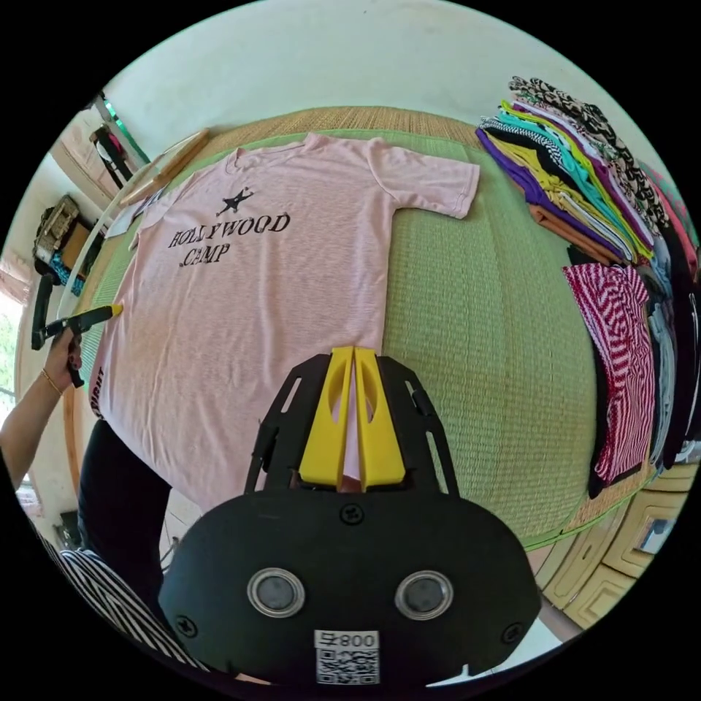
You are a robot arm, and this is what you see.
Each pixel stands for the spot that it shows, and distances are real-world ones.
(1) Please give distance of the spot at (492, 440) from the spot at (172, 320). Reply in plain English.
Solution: About 497 millimeters.
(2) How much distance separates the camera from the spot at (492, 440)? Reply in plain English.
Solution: Roughly 191 millimeters.
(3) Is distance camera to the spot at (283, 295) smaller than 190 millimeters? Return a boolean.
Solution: false
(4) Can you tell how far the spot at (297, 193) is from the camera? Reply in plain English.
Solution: Roughly 293 millimeters.
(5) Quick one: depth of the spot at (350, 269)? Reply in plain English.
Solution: It's about 247 millimeters away.
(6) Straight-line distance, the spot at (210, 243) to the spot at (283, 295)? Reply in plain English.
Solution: 220 millimeters or so.
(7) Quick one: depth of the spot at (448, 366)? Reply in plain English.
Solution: Approximately 215 millimeters.
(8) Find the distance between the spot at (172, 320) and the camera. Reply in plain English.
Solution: Its depth is about 263 millimeters.
